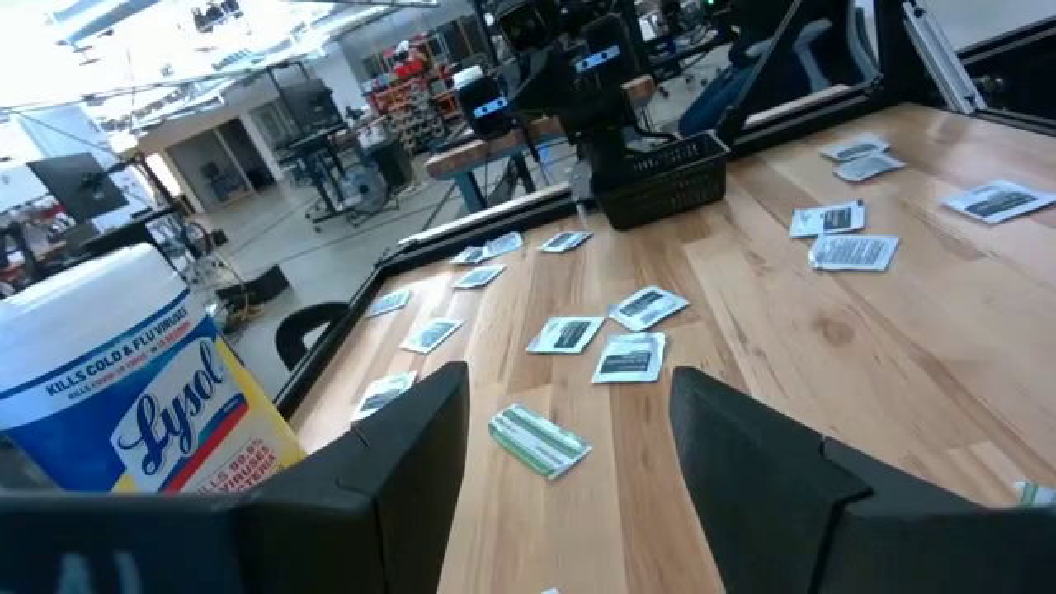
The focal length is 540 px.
In a NumPy image array indexed as img[row, col] with row 0 at the top, is the row index of the white packet located at (842, 253) larger than that of the green-white strip packet located at (545, 446)? no
Which way could the green-white strip packet located at (545, 446) slide in the image and risk hitting the white packet located at (842, 253), left or right? right
A puck slides from the white packet located at (842, 253) horizontally toward the right border of the image. Will it go over the image's central vertical line? no
If you need the longer item, which of the green-white strip packet located at (545, 446) or the black basket located at (669, 180) should you not choose? the green-white strip packet
On a crowded shelf, which would be easier to squeeze into a gap, the green-white strip packet located at (545, 446) or the black basket located at (669, 180)? the green-white strip packet
